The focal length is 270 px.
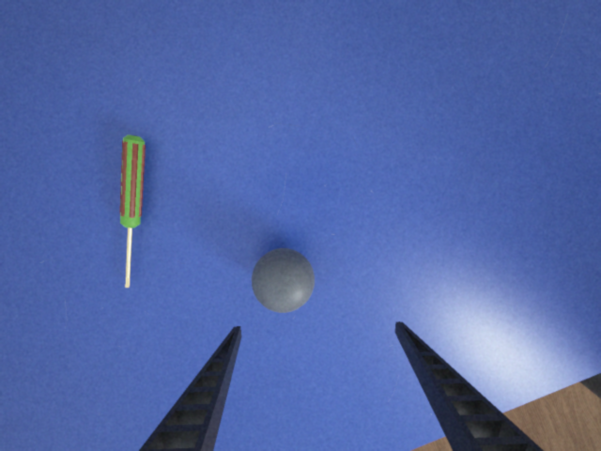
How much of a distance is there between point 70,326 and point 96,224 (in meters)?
0.109

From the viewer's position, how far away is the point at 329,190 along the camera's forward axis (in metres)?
0.224

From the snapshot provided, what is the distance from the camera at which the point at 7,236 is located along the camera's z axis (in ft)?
0.751

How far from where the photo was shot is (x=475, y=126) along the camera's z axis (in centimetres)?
21.3

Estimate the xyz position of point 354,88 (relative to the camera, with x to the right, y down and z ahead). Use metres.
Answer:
(0.041, -0.104, 0.204)

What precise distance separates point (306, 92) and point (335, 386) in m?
0.280

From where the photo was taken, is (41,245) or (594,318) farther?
(594,318)

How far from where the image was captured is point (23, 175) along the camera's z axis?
21.6 centimetres

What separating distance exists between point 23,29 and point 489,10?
13.06 inches

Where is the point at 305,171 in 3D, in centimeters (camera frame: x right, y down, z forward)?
(0.4, -4.4, 21.9)

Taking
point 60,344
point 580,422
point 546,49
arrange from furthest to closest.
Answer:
1. point 580,422
2. point 60,344
3. point 546,49

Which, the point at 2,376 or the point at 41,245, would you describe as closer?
the point at 41,245

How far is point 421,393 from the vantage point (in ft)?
0.925

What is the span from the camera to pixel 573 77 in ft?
0.671

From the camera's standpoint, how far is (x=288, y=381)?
27.5 cm

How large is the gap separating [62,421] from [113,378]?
83mm

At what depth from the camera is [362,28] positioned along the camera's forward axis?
0.634 ft
